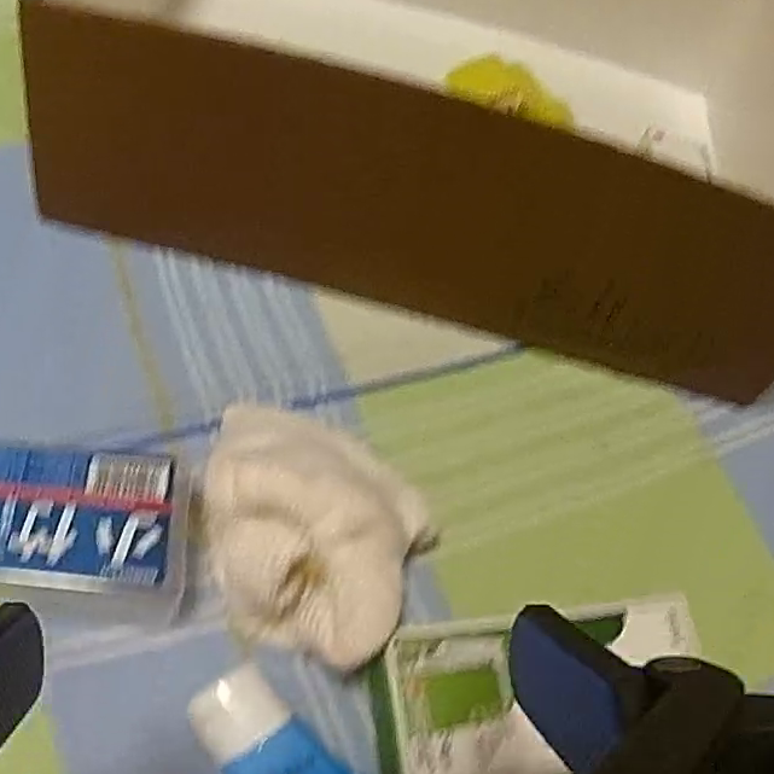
If the blue packet at x=63, y=533 should be pushed away from the white cloth wad, do the fingers go on its right or left side in the camera image?
A. right B. left
-> A
If a push sent the blue packet at x=63, y=533 sliding toward the white cloth wad, which direction would it head from the camera's viewpoint, right or left?
A. left B. right
-> B
